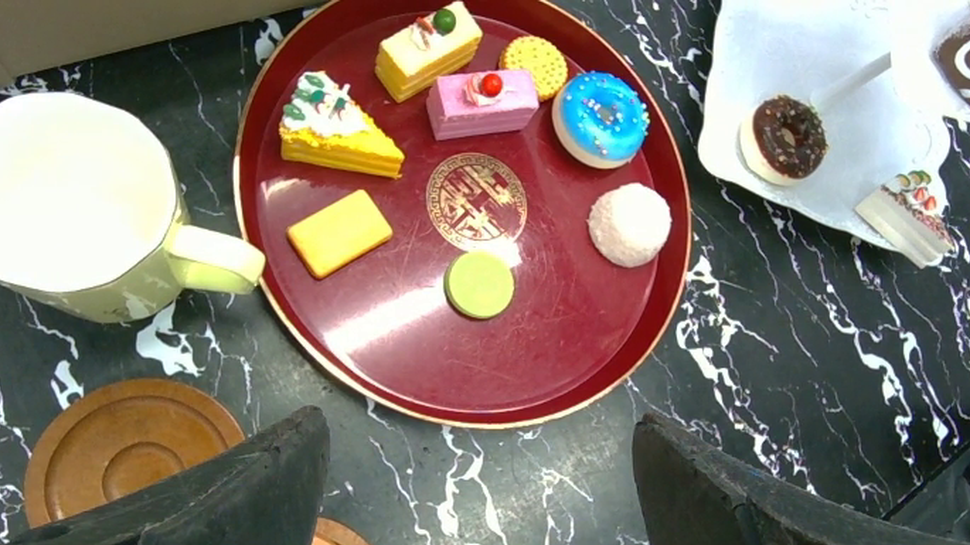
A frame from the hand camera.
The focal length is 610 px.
### If a strip of tape covers one side edge of the picture far enough to hide the pale-yellow mug but not the blue doughnut, which edge is it on: right or left?
left

### If you crop this photo from the bottom edge upward, is the blue doughnut the last of the two to be cut away, compared with the pale-yellow mug?
yes

### If something is placed just left of the blue doughnut in the picture, is it on the side of the blue doughnut that faces the pale-yellow mug?
yes

### Sorting items by how far they are from the camera, closest first, does the blue doughnut come after the pale-yellow mug?
yes

